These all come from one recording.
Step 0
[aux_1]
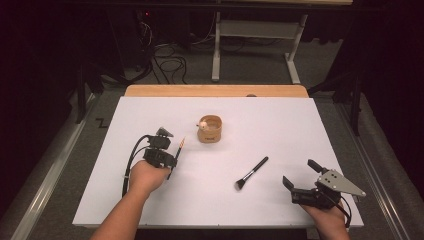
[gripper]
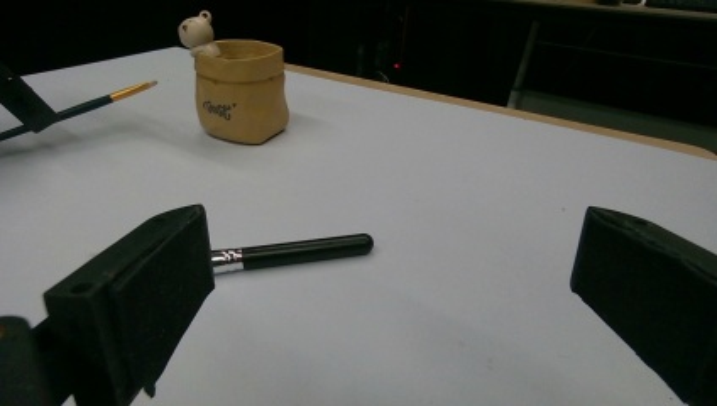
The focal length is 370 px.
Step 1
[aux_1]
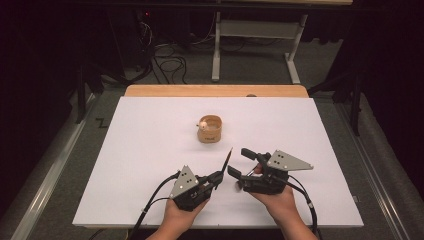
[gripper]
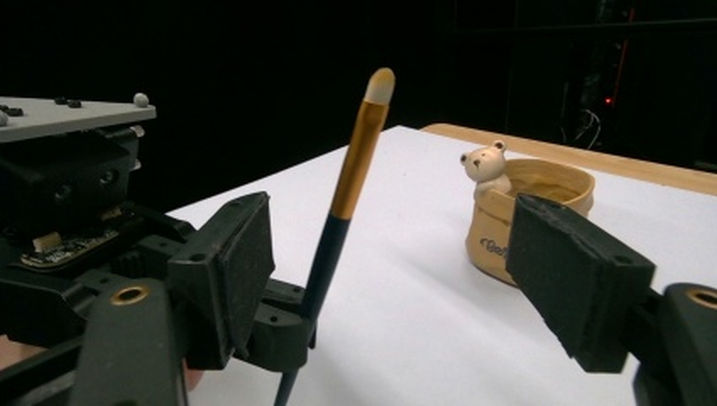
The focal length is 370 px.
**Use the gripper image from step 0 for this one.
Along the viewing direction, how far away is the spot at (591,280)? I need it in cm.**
8.6 centimeters.

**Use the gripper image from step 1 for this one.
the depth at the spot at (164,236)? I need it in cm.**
17.5 centimeters.

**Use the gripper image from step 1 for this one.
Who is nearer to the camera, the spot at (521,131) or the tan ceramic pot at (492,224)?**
The tan ceramic pot at (492,224).

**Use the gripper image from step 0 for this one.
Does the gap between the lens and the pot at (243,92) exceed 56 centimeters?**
No.

